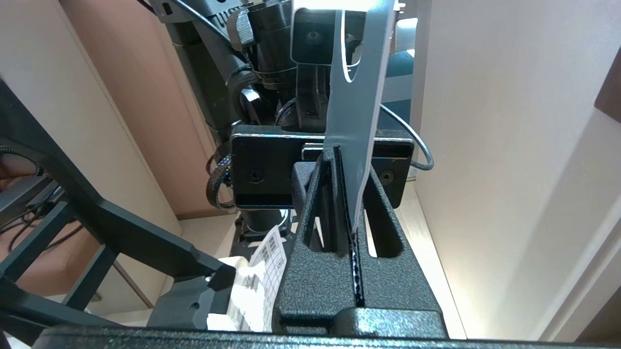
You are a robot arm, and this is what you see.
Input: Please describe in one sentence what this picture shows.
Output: The picture shows a close view of dark mechanical parts with a thin grey plate standing upright among them, along with cables and a piece of white printed paper, between pale surfaces.
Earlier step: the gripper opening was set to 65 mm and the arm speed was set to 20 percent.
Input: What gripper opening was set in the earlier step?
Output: The gripper opening was set to 65 mm.
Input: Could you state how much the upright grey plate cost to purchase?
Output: The price of the plate cannot be determined from the photo.
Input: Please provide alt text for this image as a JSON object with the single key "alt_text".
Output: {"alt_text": "Close view of black mechanical equipment with an upright grey plate, cables and a white printed paper"}
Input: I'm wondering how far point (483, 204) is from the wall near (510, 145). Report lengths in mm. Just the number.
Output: 195
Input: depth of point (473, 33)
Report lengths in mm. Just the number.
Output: 711
